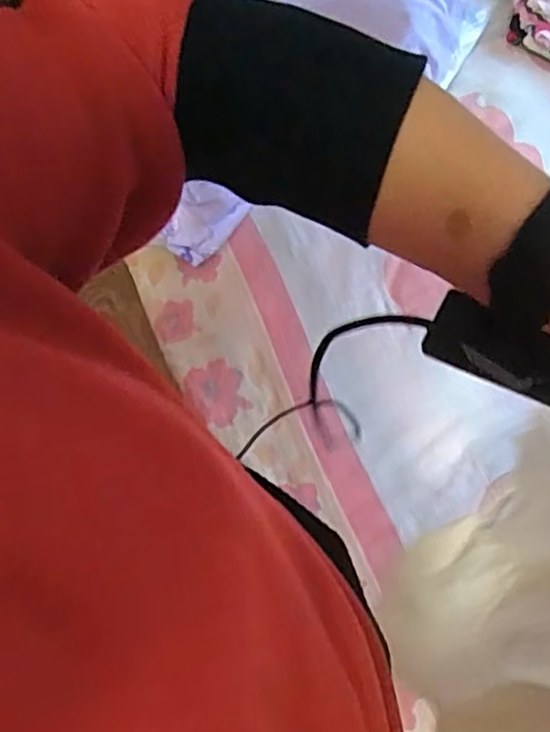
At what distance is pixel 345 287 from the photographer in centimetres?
95.1

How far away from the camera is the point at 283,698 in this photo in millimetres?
237

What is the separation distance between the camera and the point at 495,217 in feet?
0.707

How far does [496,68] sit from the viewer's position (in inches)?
41.44

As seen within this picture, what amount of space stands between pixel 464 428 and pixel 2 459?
2.627ft

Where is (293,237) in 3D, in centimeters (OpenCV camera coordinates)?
(3.2, -19.4, 94.8)

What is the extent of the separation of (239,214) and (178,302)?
16.1 centimetres

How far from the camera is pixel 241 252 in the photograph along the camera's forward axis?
38.26 inches

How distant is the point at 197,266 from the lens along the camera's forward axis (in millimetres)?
987

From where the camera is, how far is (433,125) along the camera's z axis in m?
0.225

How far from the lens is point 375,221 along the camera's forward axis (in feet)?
0.815

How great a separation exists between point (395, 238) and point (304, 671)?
0.162m

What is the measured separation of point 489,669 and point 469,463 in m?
0.456

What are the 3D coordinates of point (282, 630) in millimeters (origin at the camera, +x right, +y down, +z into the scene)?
(6, 89, 249)

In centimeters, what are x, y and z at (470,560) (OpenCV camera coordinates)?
(17.5, 16.5, 58.5)

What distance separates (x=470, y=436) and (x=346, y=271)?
0.966 ft

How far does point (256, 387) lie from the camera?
958 mm
